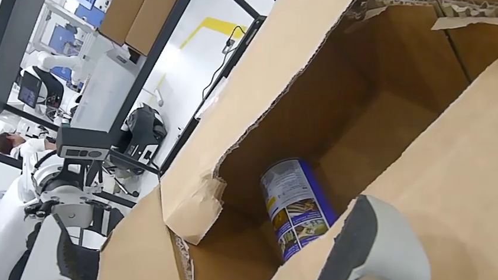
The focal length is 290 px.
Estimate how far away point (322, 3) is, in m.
0.199
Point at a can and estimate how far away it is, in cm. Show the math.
Location: (301, 214)
Edge pixels: (269, 218), (321, 190)
Apparent size = sqrt((321 - 269)^2 + (218 - 190)^2) = 59 px
Real size: about 6.1 cm
Depth = focal length * real size / apparent size = 290 * 6.1 / 59 = 30.0 cm
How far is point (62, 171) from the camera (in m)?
0.399
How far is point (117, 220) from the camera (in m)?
0.392
